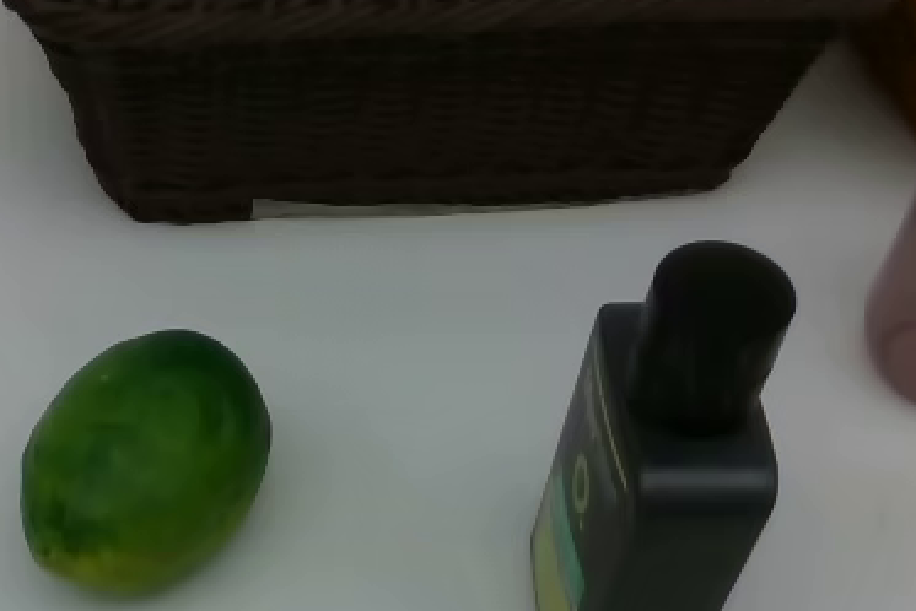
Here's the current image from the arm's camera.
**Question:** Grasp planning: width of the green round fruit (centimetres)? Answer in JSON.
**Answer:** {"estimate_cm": 6.3}

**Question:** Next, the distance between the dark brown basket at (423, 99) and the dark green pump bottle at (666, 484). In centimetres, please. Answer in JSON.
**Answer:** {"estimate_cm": 19.6}

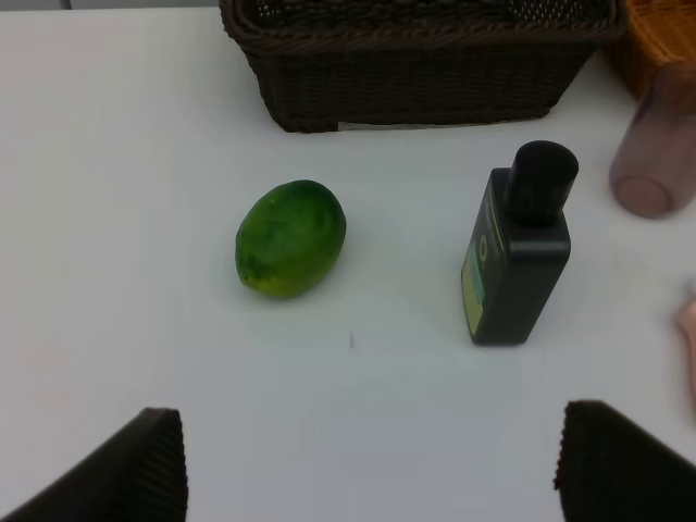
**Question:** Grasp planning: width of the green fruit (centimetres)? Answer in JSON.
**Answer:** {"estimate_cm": 6.3}

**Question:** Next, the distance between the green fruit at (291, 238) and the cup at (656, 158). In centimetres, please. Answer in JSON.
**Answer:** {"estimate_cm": 26.1}

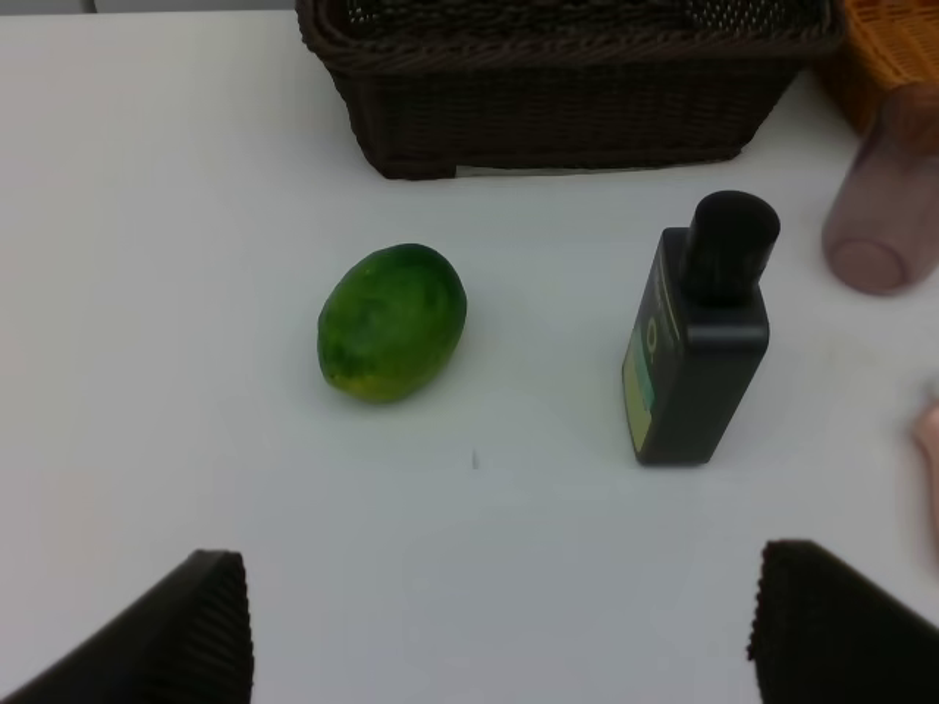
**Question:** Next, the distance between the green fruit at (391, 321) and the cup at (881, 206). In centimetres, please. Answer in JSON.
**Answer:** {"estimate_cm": 26.1}

